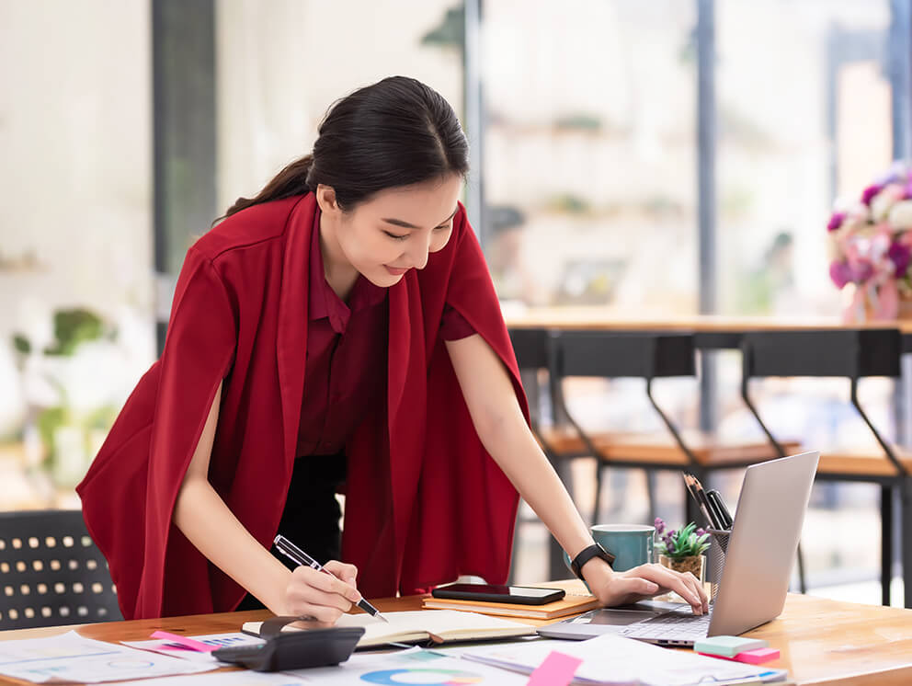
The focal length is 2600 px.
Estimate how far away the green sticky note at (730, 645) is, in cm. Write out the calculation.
Opposite edges: (693, 647), (768, 647)
True size across the view ≈ 8.3 cm
Size in the image = 768 − 693 = 75 px
Distance = focal length × true size ÷ size in the image = 2600 × 8.3 ÷ 75 = 287.7 cm
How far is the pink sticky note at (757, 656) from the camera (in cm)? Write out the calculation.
Opposite edges: (736, 660), (779, 653)
True size across the view ≈ 4.8 cm
Size in the image = √((779 − 736)² + (660 − 653)²) = 44 px
Distance = focal length × true size ÷ size in the image = 2600 × 4.8 ÷ 44 = 283.6 cm
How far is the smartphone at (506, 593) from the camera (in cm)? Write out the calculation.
Opposite edges: (431, 589), (563, 598)
True size across the view ≈ 16.0 cm
Size in the image = √((563 − 431)² + (598 − 589)²) = 132 px
Distance = focal length × true size ÷ size in the image = 2600 × 16.0 ÷ 132 = 315.2 cm
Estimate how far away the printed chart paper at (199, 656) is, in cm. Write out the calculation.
Opposite edges: (121, 641), (254, 644)
True size across the view ≈ 14.9 cm
Size in the image = √((254 − 121)² + (644 − 641)²) = 133 px
Distance = focal length × true size ÷ size in the image = 2600 × 14.9 ÷ 133 = 291.3 cm
